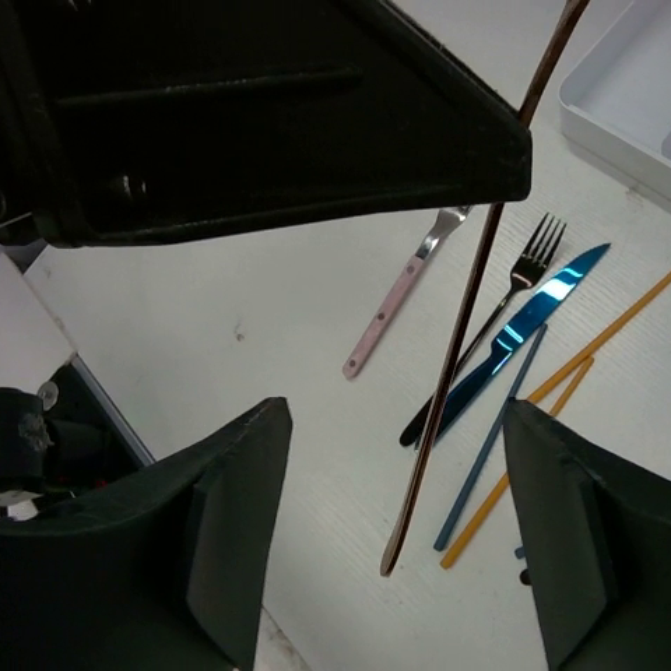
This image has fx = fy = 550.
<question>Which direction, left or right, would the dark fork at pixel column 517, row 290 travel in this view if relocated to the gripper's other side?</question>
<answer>left</answer>
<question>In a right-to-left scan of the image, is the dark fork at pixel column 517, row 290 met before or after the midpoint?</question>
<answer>before</answer>
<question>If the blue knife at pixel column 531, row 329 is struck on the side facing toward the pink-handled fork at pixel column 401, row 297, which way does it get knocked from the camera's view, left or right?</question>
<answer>right</answer>
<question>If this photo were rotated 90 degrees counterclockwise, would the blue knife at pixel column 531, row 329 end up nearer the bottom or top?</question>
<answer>top</answer>
